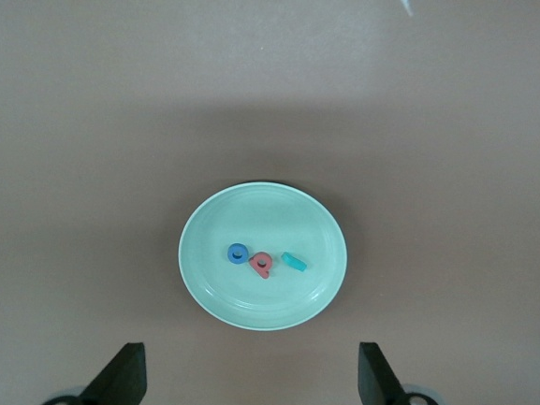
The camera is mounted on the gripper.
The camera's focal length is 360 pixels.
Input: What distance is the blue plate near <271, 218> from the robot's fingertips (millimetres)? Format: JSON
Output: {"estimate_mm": 271}
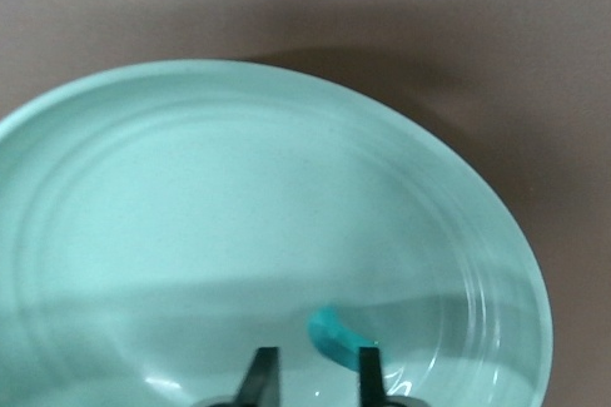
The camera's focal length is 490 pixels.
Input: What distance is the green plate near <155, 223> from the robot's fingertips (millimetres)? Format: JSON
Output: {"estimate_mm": 74}
